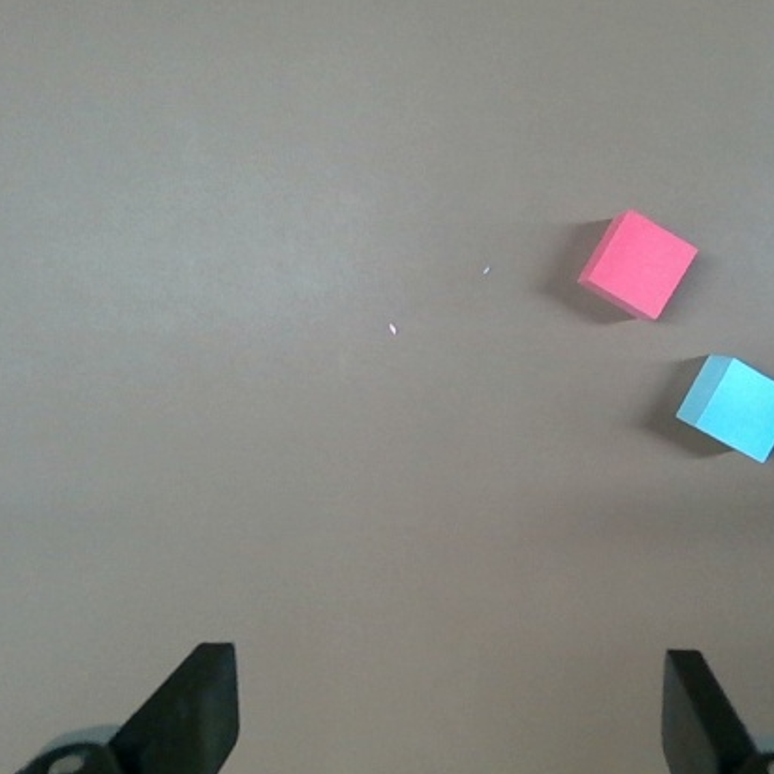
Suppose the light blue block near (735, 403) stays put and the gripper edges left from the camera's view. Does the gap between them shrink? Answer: No.
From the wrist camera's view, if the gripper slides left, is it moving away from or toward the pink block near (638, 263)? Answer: Away from.
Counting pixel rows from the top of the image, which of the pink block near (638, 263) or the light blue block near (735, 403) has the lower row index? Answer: The pink block.
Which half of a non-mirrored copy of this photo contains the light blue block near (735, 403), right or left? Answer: Right.
